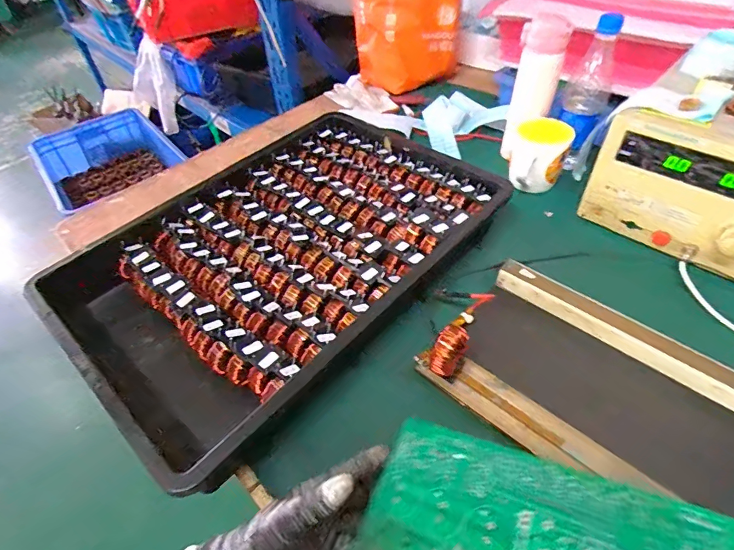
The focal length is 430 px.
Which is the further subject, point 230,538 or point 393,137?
point 393,137

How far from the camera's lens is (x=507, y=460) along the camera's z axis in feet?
1.14

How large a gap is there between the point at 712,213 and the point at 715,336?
0.15 meters

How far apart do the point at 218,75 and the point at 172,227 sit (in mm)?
880

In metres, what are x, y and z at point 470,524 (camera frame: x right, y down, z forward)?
(0.076, 0.184, 0.323)

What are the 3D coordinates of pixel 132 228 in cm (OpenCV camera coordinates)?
(-33.1, -6.6, 60.0)

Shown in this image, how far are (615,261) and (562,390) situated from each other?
0.23 metres

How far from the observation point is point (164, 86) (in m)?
1.45

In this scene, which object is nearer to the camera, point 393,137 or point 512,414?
point 512,414

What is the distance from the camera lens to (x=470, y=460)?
1.170 feet

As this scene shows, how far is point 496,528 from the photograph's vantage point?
1.036 ft

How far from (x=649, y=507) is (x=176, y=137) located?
1634 millimetres

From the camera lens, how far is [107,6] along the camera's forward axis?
63.59 inches

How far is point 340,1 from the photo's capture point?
1.53 meters

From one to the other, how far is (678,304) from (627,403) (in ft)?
0.58

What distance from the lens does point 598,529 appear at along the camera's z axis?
297mm

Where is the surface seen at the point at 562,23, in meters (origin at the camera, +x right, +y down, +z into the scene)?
(0.286, -0.371, 0.650)

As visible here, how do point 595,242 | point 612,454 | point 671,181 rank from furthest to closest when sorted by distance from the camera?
point 595,242 → point 671,181 → point 612,454

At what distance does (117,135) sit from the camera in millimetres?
1675

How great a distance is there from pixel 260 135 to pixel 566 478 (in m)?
0.79

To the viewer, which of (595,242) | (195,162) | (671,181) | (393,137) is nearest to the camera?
(671,181)

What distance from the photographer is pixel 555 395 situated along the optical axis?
1.621ft

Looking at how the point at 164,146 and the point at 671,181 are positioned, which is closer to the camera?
the point at 671,181
